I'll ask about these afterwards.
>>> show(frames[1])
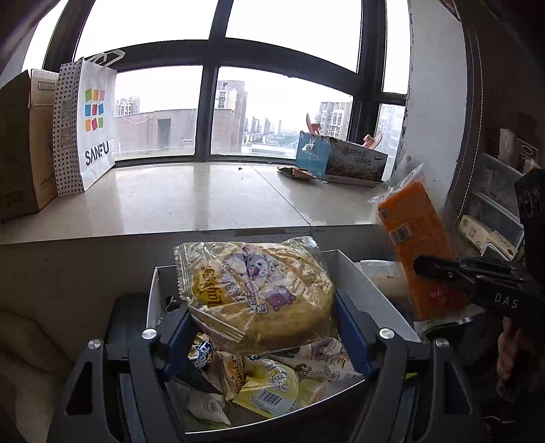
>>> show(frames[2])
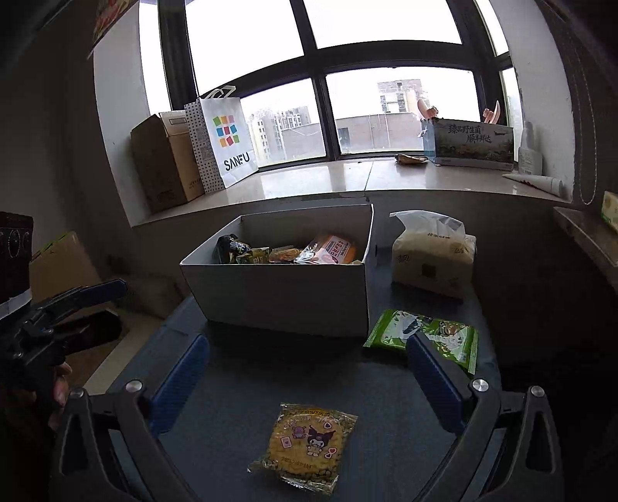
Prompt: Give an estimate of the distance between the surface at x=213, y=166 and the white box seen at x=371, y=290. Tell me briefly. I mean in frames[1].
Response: roughly 62.8cm

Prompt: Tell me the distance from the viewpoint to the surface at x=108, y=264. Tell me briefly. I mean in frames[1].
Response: Roughly 28.3cm from the viewpoint.

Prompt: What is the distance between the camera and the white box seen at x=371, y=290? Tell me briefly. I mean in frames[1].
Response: About 26.8cm from the camera.

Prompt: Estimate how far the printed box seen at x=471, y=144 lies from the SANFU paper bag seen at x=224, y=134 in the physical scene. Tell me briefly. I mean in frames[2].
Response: 92.4cm

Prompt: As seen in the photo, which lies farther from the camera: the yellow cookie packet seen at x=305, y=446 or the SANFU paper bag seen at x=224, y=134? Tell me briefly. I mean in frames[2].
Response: The SANFU paper bag.

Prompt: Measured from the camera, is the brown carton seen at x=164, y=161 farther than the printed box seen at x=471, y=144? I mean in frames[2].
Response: Yep

